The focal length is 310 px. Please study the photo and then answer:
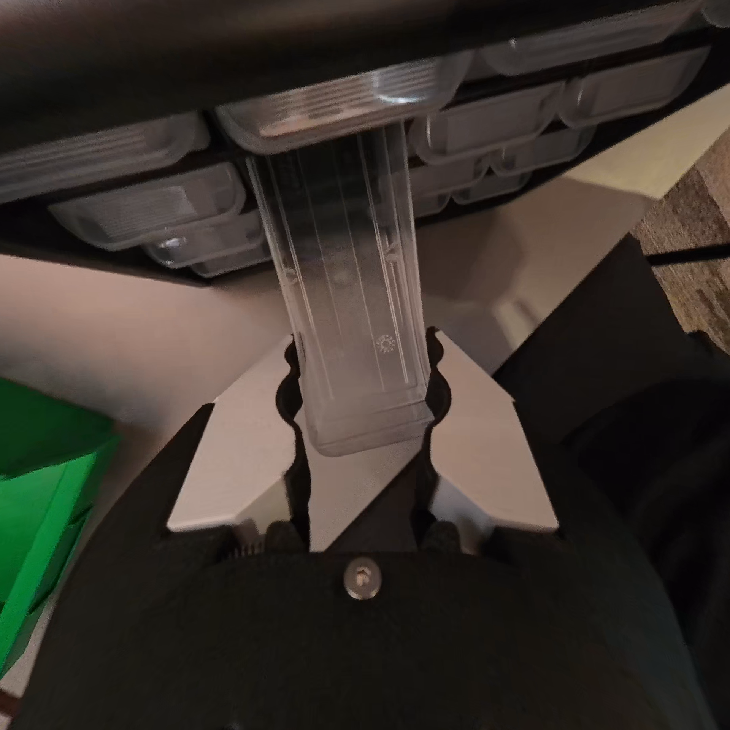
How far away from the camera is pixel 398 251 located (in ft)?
0.43

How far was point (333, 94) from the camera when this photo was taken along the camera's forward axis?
63mm

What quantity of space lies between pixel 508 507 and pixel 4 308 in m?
0.34

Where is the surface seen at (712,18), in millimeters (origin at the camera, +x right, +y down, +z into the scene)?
(95, -95, 84)

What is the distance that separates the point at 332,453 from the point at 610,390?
0.33 meters

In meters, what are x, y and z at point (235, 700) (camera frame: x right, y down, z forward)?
(-0.016, 0.042, 0.038)

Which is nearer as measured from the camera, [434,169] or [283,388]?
[283,388]

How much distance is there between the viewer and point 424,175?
153 millimetres

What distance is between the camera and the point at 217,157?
9.2cm

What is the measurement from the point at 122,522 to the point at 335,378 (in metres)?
0.09

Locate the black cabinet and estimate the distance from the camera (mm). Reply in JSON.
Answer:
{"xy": [237, 51], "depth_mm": 43}

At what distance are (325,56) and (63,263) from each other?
11.1cm

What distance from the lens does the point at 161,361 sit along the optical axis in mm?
246

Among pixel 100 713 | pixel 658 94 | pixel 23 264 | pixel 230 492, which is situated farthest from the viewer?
pixel 23 264

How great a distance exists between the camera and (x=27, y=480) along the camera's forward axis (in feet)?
0.80

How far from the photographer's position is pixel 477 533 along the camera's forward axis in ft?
0.21

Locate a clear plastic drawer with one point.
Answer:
[347, 276]

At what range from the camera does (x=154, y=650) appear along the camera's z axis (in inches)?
1.65

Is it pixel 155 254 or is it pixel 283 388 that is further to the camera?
pixel 155 254
